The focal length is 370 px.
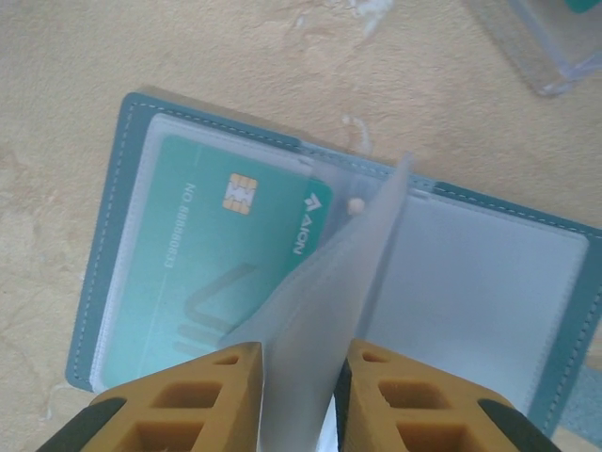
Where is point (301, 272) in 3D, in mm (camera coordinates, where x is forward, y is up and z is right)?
(118, -16, 1)

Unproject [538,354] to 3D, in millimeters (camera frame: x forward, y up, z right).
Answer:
(117, -42, 77)

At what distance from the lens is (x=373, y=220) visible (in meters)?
0.117

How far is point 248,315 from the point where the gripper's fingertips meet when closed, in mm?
34

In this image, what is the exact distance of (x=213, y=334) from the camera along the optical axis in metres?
0.125

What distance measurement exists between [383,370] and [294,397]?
0.079 feet

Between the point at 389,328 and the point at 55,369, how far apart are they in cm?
12.3

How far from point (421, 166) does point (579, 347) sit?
76 millimetres

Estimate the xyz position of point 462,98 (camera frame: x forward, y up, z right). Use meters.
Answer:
(0.113, 0.038, 0.050)

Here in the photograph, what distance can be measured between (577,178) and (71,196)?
0.543 ft

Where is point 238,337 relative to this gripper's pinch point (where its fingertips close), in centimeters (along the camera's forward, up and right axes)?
(3.0, -0.4, -2.1)

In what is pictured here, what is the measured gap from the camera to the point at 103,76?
4.84 inches

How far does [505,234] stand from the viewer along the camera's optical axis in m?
0.115

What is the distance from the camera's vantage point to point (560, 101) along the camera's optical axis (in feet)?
0.362

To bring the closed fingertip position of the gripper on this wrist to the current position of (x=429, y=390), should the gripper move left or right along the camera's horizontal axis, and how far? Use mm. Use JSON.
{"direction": "right", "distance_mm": 25}

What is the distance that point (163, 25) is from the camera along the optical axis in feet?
0.392

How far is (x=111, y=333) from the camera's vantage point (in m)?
0.131

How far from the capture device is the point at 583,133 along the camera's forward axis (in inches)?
4.35

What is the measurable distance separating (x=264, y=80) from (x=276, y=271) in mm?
61

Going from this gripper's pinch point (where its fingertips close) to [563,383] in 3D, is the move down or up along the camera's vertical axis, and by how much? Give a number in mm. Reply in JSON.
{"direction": "down", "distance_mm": 17}

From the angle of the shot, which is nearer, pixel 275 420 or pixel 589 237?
pixel 275 420

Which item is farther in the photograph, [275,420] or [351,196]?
[351,196]

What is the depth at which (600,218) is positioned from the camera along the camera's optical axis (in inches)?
4.43

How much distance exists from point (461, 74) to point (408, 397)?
0.093 m
